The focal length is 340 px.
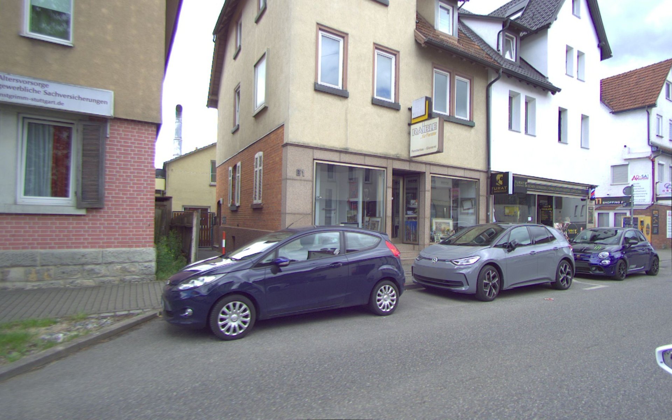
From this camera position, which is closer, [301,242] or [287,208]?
[301,242]

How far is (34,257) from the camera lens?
6592 mm

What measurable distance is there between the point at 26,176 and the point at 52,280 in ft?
6.95

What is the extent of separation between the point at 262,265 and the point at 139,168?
461 centimetres

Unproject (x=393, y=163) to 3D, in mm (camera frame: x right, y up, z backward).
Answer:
(1768, 1517, -11064)

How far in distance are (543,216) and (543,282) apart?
828 cm

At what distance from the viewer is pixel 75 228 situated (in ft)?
22.9

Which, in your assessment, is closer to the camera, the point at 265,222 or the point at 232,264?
the point at 232,264

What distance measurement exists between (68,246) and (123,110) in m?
2.89

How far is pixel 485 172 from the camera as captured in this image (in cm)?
1335

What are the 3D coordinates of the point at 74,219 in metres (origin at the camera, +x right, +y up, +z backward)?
(-5.34, -0.13, -6.97)

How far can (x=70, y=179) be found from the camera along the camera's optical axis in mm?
7028

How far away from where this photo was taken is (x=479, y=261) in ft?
22.3

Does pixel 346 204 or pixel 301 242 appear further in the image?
pixel 346 204

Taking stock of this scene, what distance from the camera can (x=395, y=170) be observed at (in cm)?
1217

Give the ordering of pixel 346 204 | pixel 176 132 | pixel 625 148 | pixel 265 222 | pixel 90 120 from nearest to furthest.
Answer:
pixel 90 120
pixel 265 222
pixel 346 204
pixel 625 148
pixel 176 132

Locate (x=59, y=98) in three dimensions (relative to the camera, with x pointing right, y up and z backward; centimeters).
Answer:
(-537, 210, -663)

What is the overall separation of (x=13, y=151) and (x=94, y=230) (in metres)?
1.95

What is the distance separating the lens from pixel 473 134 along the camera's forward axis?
43.1 ft

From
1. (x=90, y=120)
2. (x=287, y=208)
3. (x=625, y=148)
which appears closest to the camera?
(x=90, y=120)

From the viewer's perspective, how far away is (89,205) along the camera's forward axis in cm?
702

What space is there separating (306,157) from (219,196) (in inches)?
326

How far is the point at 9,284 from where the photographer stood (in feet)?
21.0
